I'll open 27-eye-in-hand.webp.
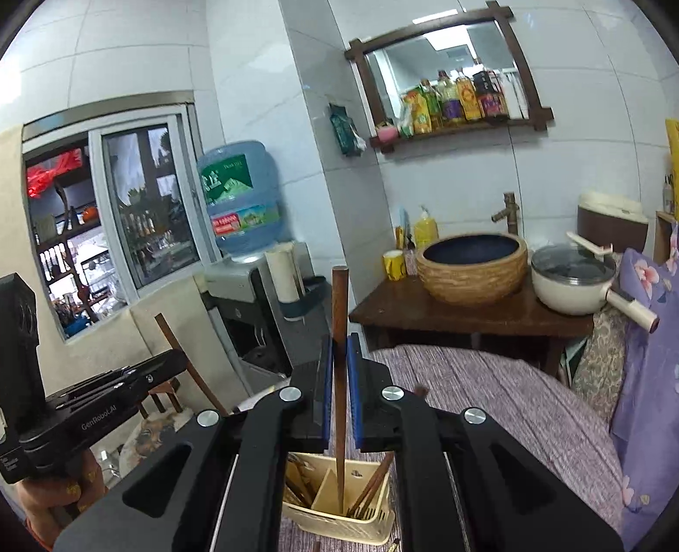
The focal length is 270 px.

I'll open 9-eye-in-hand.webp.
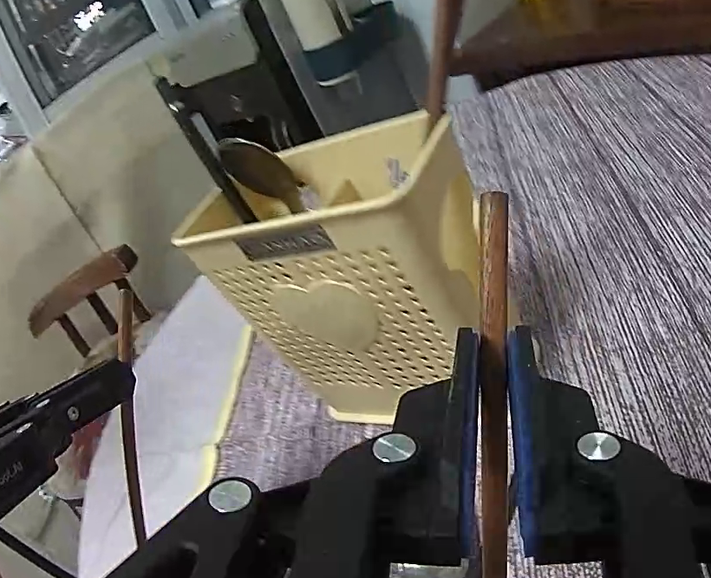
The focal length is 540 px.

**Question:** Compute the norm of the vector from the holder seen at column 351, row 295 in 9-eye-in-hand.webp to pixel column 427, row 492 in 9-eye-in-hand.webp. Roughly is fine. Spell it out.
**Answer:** one hundred fifty-four millimetres

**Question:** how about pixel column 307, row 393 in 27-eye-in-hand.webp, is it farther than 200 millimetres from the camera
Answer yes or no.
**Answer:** no

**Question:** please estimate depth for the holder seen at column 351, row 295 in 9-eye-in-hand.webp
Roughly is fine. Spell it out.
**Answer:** two hundred thirty millimetres

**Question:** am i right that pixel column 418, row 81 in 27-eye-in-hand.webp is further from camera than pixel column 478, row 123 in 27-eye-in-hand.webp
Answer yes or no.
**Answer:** yes

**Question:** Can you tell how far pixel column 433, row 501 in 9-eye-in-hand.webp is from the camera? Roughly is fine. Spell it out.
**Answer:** seventy-seven millimetres

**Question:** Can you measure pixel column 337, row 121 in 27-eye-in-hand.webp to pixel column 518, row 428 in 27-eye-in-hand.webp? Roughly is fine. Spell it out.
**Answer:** nine hundred ninety-one millimetres

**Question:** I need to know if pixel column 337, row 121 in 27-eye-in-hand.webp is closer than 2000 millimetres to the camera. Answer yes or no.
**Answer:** yes

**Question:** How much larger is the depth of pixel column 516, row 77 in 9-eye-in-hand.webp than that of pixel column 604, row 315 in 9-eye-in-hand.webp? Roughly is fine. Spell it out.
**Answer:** five hundred fifteen millimetres

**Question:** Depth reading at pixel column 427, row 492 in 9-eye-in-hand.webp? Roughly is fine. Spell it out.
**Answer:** seventy-nine millimetres

